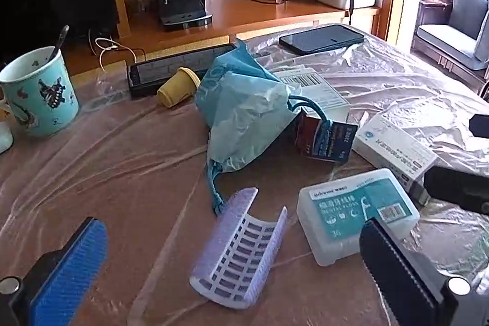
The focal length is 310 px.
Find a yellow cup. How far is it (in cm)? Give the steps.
Location: (183, 83)
Opposite edges: (163, 104), (194, 72)
Size in pixels = √((194 − 163)² + (104 − 72)²) = 45 px
Real size ≈ 4.9 cm
Depth = focal length × real size / size in pixels = 310 × 4.9 / 45 = 33.8 cm
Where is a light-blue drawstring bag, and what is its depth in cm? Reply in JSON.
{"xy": [244, 104], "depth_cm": 23.4}
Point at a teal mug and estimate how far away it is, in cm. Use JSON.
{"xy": [36, 86], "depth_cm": 27.2}
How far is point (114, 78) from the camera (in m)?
0.393
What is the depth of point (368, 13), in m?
1.529
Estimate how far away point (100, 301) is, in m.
0.171
